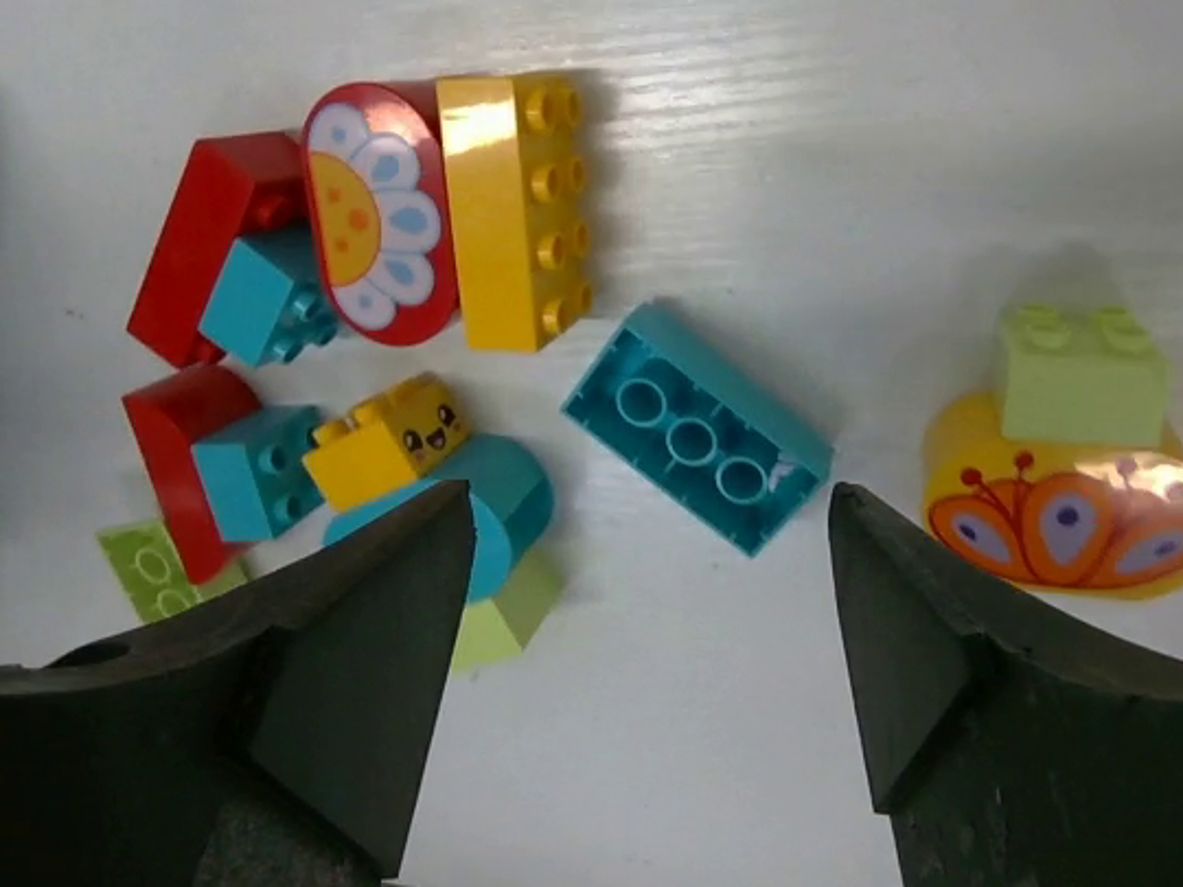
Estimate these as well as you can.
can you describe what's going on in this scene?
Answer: a bunch of toy bricks in red, yellow, teal and light green are scattered on a pale surface, mostly clustered on the left. a teal one lies upside down between the two dark gripper fingers, and on the right a light green brick sits by a yellow piece with a butterfly-like print.
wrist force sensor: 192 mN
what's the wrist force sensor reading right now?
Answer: 192 mN
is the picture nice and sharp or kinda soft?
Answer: a bit soft and grainy
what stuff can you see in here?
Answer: colorful toy building bricks, dark gripper fingers, a pale surface
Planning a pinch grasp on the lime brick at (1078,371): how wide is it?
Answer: 1.3 in
